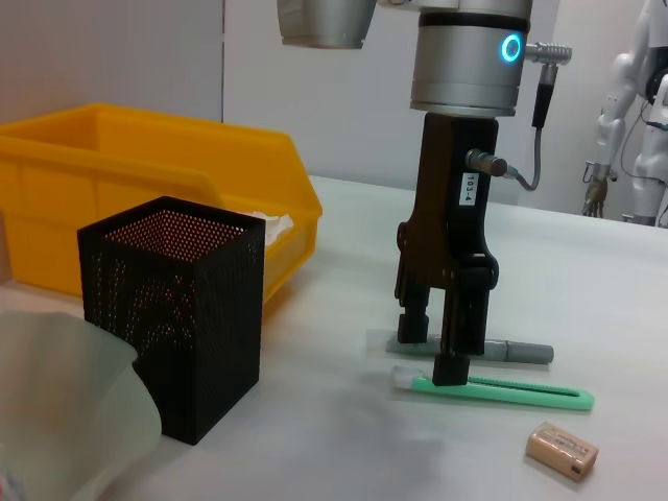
depth of the spot at <144, 66>
A) 101.2 cm
B) 159.1 cm
C) 64.4 cm
D) 250.0 cm
C

depth of the spot at <589, 29>
A) 438.6 cm
B) 112.6 cm
C) 865.9 cm
D) 222.2 cm
D

depth of the spot at <370, 230>
A) 42.5 cm
B) 26.9 cm
C) 17.1 cm
D) 67.0 cm
D

depth of the spot at <282, 47>
A) 80.1 cm
B) 160.3 cm
C) 320.8 cm
D) 641.9 cm
A

